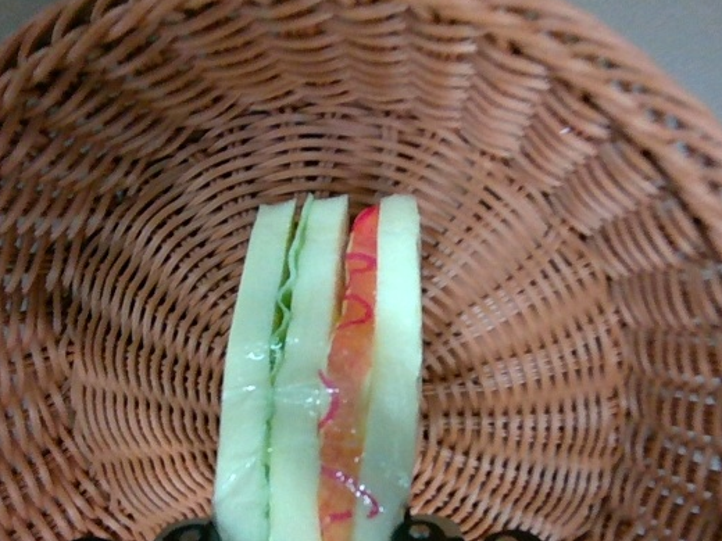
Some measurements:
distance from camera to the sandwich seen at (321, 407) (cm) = 13
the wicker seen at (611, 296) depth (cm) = 18
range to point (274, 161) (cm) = 19
